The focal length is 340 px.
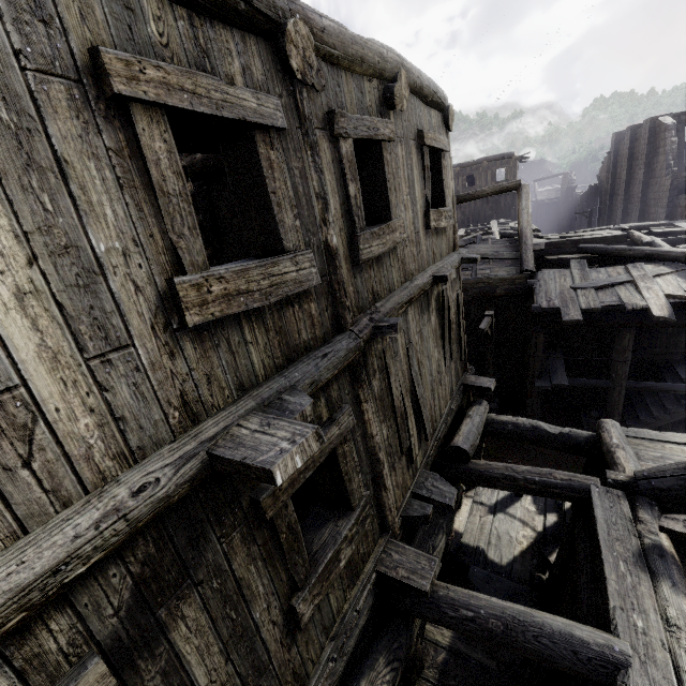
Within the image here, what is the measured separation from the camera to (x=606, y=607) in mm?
3414

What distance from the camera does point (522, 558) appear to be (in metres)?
7.05

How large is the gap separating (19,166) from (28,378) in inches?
35.6

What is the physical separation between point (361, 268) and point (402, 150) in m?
2.02

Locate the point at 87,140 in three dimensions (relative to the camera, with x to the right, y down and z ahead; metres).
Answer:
(-1.24, -0.98, 1.67)

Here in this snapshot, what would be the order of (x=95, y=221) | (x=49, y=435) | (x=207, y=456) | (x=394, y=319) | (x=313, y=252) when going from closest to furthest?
(x=49, y=435) < (x=95, y=221) < (x=207, y=456) < (x=313, y=252) < (x=394, y=319)

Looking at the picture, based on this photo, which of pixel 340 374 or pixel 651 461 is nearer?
pixel 340 374

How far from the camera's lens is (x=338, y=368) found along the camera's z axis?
127 inches

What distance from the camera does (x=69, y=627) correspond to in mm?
1596

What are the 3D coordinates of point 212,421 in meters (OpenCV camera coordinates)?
(-0.83, 0.50, 2.18)

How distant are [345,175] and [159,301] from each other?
237 centimetres

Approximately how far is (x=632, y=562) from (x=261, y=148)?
5449 mm

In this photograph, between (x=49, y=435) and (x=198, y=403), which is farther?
(x=198, y=403)

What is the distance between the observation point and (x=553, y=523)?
7.72 meters

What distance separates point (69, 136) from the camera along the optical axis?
63.2 inches

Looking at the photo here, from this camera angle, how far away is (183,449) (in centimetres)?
197

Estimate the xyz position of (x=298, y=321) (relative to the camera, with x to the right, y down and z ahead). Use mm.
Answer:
(-389, -192, 2996)

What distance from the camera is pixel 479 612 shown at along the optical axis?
3.62m

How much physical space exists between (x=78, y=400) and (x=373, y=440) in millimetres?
2990

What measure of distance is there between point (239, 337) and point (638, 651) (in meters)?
4.34

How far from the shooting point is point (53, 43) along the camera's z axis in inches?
61.1

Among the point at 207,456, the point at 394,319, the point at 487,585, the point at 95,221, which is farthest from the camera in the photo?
the point at 487,585

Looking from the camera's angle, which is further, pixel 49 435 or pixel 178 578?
pixel 178 578
